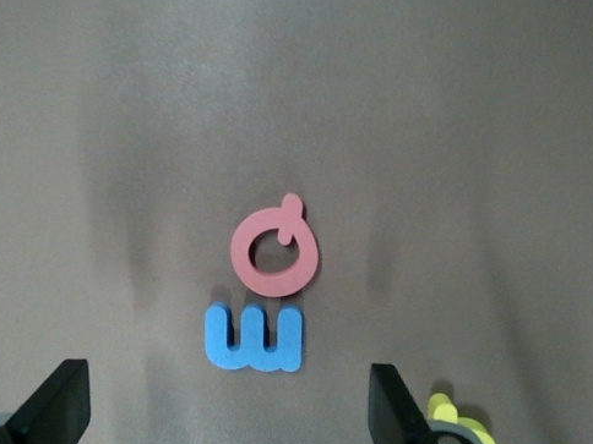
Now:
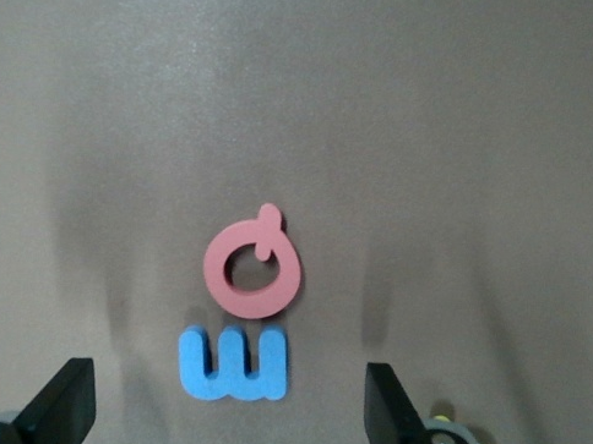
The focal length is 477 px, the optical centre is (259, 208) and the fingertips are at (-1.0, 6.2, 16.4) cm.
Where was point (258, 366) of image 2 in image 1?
[276, 340]
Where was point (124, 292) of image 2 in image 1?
[156, 270]
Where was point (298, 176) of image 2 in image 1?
[319, 170]
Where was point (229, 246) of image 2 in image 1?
[254, 231]
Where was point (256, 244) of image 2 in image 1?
[279, 229]
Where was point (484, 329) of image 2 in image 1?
[483, 315]
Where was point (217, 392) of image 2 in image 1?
[238, 362]
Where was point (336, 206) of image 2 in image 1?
[352, 198]
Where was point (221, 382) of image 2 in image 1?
[242, 354]
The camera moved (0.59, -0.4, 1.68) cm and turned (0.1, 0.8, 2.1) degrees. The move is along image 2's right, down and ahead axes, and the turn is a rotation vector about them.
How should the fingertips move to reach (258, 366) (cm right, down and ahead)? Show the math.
Match in image 1: (276, 340)
Lens distortion: small
With the camera's turn undone = (276, 340) rotated by (-0.1, -0.8, -2.1) degrees = (274, 340)
Shift in y = 340 - 366 = -26 px
Pixels from centre = 340 - 208 = 132 px
Depth = (focal length * move down - pixels from centre * move ahead) / shift = (477 * (-0.4) - 132 * 1.68) / (-26) = (-190.8 - 221.76) / (-26) = -412.56 / (-26) = 15.9 cm
Right of the camera = (x - centre x) * depth / focal length = (258 - 259) * 15.9 / 477 = 0.0 cm
Down from the camera = (y - centre y) * depth / focal length = (366 - 208) * 15.9 / 477 = 5.3 cm
From the fingertips = (right, down, depth) - fingertips = (0.0, 5.3, 15.9) - (-1.0, 6.2, 16.4) = (1.0, -0.9, -0.5) cm
Between the fingers? yes
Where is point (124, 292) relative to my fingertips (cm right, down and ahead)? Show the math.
Match in image 1: (156, 270)
Lens distortion: small
With the camera's turn undone = (156, 270) rotated by (-0.1, -0.8, -2.1) degrees = (151, 275)
Shift in x = 151 - 124 = 27 px
Pixels from centre = 151 - 259 = -108 px
Depth = (focal length * move right - pixels from centre * move ahead) / shift = (477 * 0.59 - (-108) * 1.68) / 27 = (281.43 - (-181.44)) / 27 = 462.87 / 27 = 17.1 cm
Right of the camera = (x - centre x) * depth / focal length = (124 - 259) * 17.1 / 477 = -4.8 cm
Down from the camera = (y - centre y) * depth / focal length = (292 - 208) * 17.1 / 477 = 3.0 cm
From the fingertips = (right, down, depth) - fingertips = (-4.8, 3.0, 17.1) - (-1.0, 6.2, 16.4) = (-3.8, -3.2, 0.7) cm
Between the fingers? no
